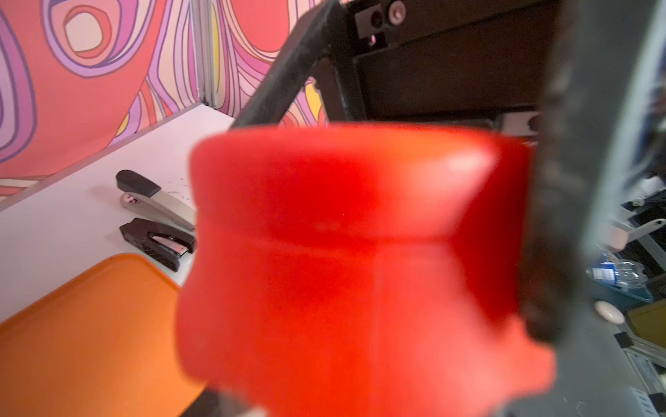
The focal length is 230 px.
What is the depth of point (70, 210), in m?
0.380
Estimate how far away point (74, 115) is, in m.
0.432
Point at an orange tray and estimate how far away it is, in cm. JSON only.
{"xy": [88, 359], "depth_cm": 27.4}
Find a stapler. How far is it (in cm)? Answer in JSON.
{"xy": [160, 240], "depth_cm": 36.7}
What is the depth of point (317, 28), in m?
0.085
